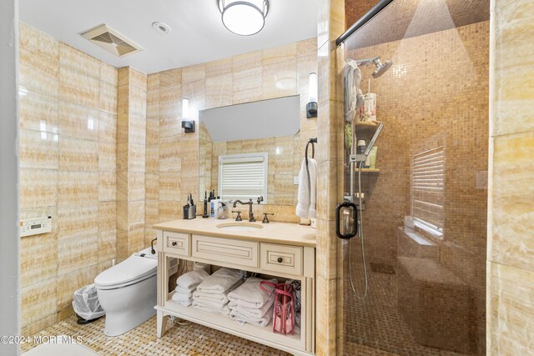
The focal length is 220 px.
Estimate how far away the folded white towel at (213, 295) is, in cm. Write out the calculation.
Endpoints: (192, 294), (241, 284)
True size ~ 37.0 cm
Size in pixels = sqrt((241 - 192)**2 + (294 - 284)**2) = 50 px
Depth = focal length * true size / size in pixels = 220 * 37.0 / 50 = 162.8 cm
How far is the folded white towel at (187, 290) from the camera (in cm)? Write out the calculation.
Endpoints: (174, 290), (199, 284)
True size ~ 19.9 cm
Size in pixels = sqrt((199 - 174)**2 + (290 - 284)**2) = 26 px
Depth = focal length * true size / size in pixels = 220 * 19.9 / 26 = 168.4 cm
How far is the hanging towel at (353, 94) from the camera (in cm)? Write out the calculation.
Endpoints: (351, 59), (353, 121)
True size ~ 34.2 cm
Size in pixels = sqrt((353 - 351)**2 + (121 - 59)**2) = 62 px
Depth = focal length * true size / size in pixels = 220 * 34.2 / 62 = 121.4 cm
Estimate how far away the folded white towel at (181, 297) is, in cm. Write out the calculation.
Endpoints: (171, 296), (191, 298)
True size ~ 15.6 cm
Size in pixels = sqrt((191 - 171)**2 + (298 - 296)**2) = 20 px
Depth = focal length * true size / size in pixels = 220 * 15.6 / 20 = 171.6 cm
